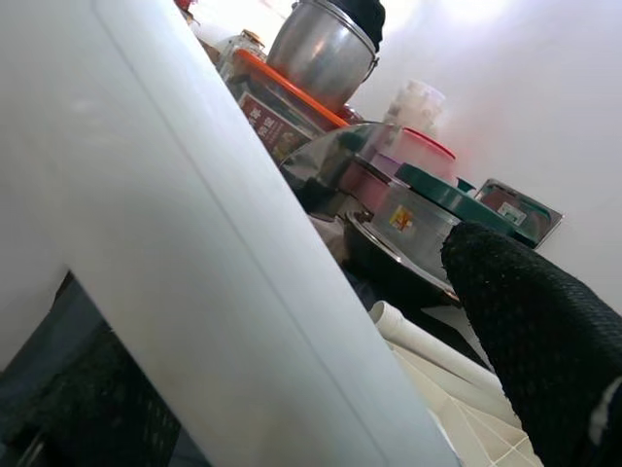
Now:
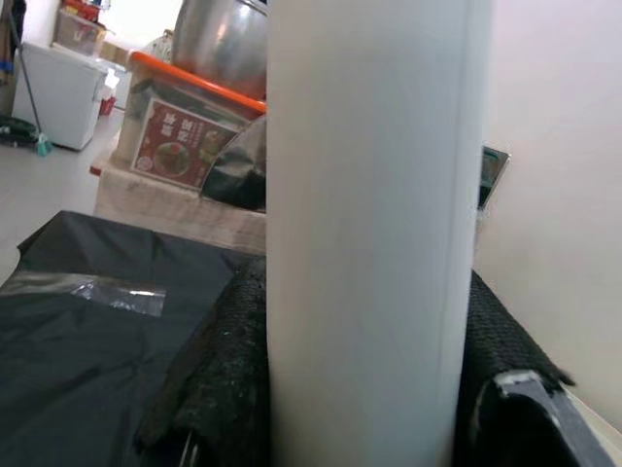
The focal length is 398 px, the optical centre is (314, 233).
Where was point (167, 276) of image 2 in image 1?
hidden
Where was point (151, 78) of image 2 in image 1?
[248, 74]
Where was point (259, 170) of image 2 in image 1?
[320, 178]
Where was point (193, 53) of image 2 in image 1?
[289, 61]
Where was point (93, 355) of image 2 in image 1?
hidden
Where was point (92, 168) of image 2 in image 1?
hidden
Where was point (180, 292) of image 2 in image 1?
hidden
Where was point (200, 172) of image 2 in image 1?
hidden
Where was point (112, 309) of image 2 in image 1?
hidden
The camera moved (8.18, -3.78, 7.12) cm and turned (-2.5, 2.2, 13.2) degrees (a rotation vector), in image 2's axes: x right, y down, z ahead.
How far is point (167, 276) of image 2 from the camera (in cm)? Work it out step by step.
In image 1: hidden, so can't triangulate
Estimated depth ≈ 57.5 cm
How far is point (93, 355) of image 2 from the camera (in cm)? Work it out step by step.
In image 1: hidden, so can't triangulate
Estimated depth ≈ 38.7 cm
